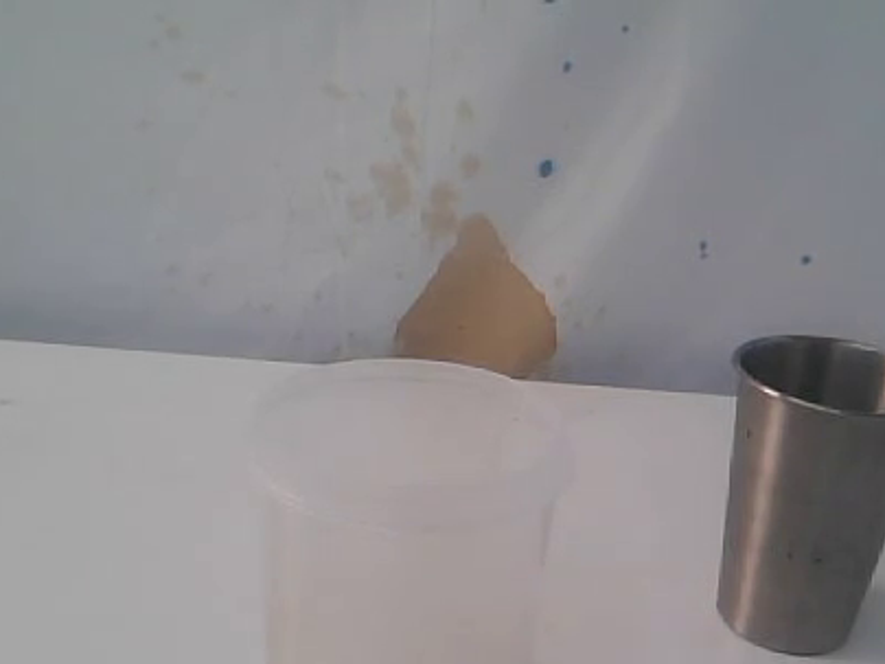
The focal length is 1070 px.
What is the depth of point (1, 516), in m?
0.533
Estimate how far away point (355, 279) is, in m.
0.778
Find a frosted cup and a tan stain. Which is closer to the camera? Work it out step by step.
Frosted cup: at (415, 476), depth ≈ 30.6 cm
Tan stain: at (478, 312), depth ≈ 79.0 cm
Comparison: 30.6 < 79.0
Answer: frosted cup
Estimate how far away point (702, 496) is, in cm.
61.1
